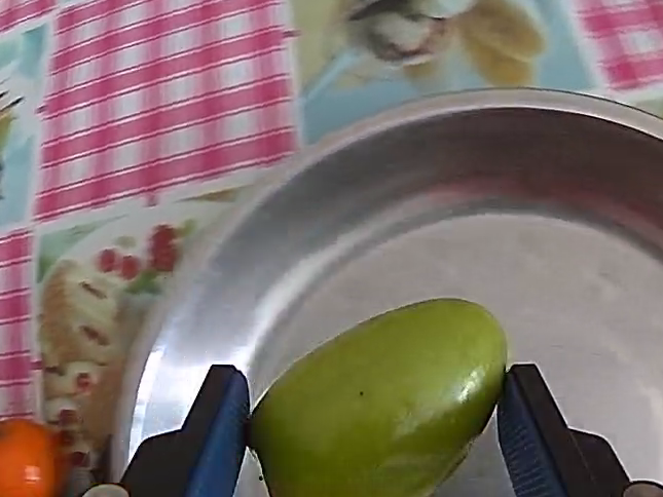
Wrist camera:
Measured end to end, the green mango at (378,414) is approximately 5.2cm.
